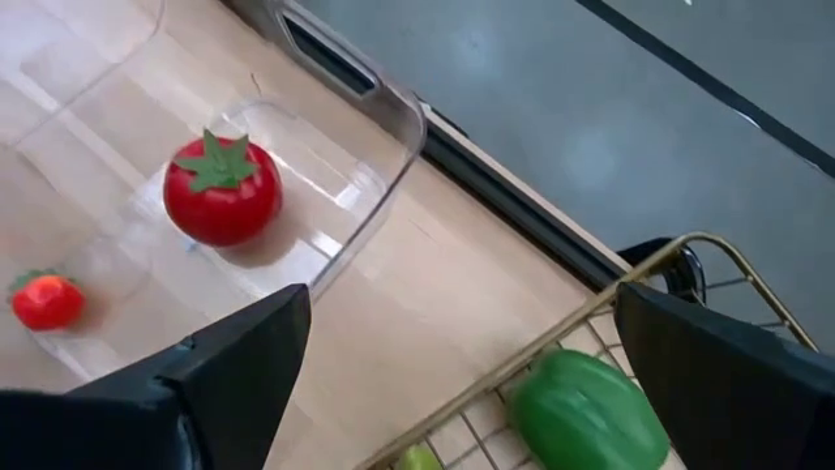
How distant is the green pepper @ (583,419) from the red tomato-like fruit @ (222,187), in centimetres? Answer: Estimated: 24.0 cm.
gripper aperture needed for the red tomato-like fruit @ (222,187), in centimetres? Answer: Roughly 6.5 cm.
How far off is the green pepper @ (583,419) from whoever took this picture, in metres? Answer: 0.230 m or so.
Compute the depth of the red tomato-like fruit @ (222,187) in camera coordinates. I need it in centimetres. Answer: About 24.4 cm.
